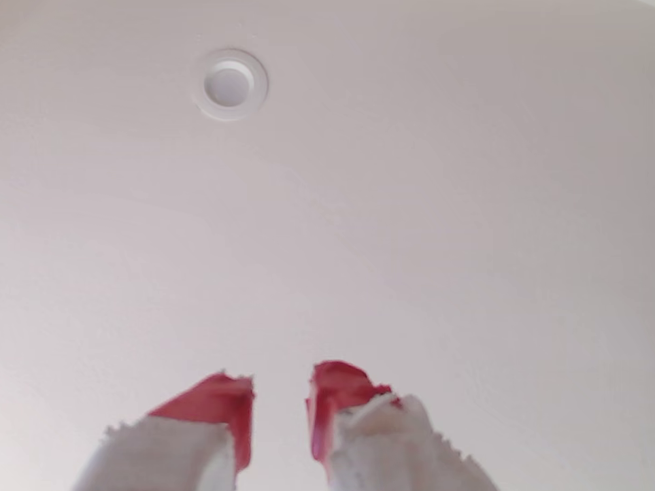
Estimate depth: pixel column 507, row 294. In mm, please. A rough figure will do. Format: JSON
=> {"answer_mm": 592}
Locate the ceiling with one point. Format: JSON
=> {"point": [398, 225]}
